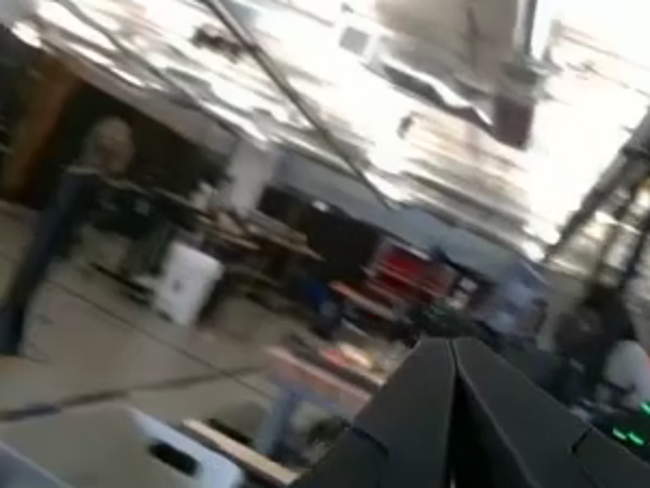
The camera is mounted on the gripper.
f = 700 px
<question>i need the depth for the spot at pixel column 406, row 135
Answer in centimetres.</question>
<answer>Roughly 551.3 centimetres.</answer>
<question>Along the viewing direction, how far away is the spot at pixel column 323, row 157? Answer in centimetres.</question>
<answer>It's about 562.2 centimetres away.</answer>
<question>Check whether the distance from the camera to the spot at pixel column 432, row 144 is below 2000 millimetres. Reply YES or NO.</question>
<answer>NO</answer>
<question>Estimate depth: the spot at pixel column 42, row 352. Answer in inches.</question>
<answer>Roughly 153.3 inches.</answer>
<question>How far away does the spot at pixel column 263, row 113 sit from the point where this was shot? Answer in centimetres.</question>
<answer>The spot at pixel column 263, row 113 sits about 566.7 centimetres away.</answer>
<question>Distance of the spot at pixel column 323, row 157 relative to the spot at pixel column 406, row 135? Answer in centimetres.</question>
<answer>They're about 67.5 centimetres apart.</answer>
